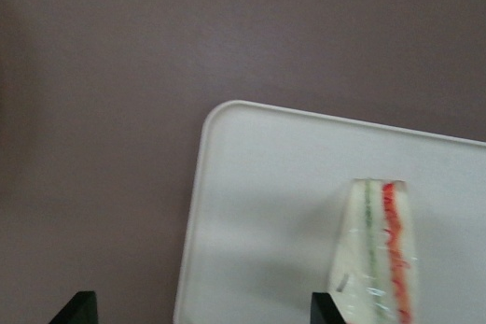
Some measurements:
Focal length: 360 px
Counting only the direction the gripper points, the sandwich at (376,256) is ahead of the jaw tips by 16 cm.
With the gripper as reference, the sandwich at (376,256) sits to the right.
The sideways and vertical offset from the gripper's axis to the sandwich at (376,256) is 14 cm right and 5 cm down.
